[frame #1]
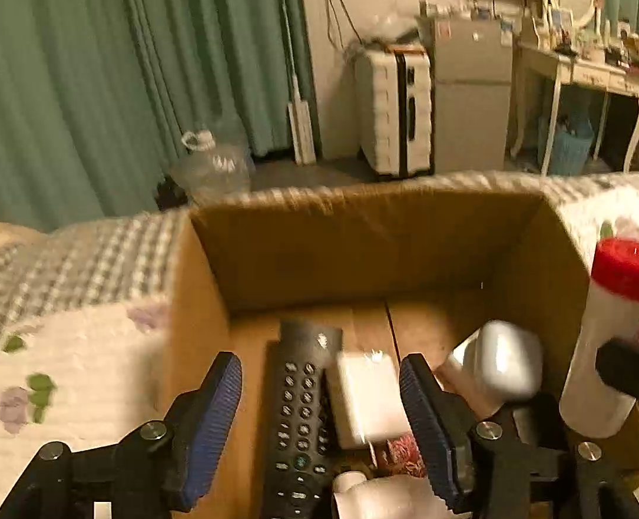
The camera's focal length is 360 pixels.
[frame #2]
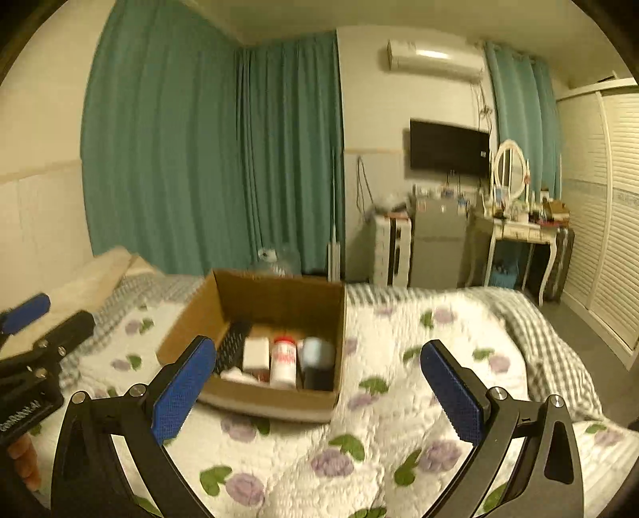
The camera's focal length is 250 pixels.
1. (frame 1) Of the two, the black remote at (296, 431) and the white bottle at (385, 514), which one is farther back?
the black remote
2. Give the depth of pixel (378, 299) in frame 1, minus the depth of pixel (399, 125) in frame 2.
-1470 millimeters
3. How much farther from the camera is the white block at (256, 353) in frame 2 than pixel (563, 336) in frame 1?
162 millimeters
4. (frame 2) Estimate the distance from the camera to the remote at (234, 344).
364 millimeters
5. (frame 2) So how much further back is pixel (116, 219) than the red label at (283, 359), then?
562 millimeters
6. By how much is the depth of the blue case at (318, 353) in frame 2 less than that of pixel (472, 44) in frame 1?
945 millimeters
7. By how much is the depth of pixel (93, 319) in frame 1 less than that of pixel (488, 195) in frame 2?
1387 millimeters
